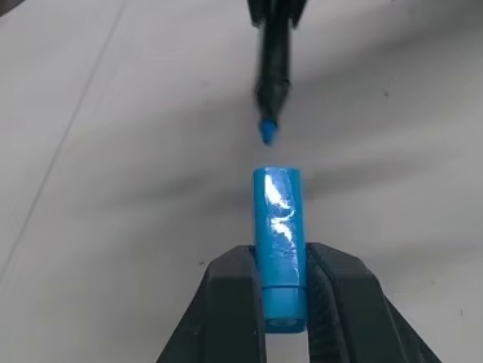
Could you estimate how far the cap @ (279, 235) is from the camera?
4.0 inches
Longest visible extent of the cap @ (279, 235)?
1.4 inches
